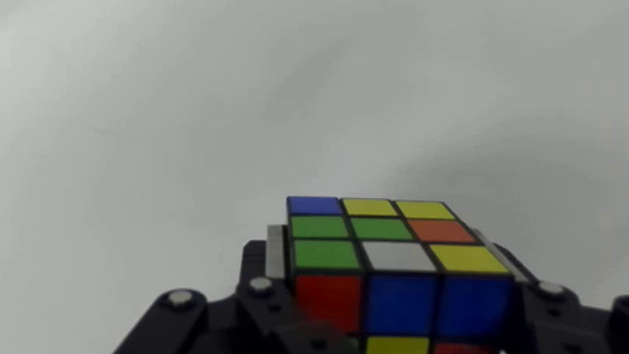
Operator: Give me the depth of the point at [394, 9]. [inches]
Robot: 8.2 in
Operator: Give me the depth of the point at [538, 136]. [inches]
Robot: 8.8 in
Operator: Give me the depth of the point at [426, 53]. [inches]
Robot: 8.4 in
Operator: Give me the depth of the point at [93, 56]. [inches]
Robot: 7.9 in
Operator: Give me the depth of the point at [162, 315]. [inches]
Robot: 4.3 in
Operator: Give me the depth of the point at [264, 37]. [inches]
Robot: 8.1 in
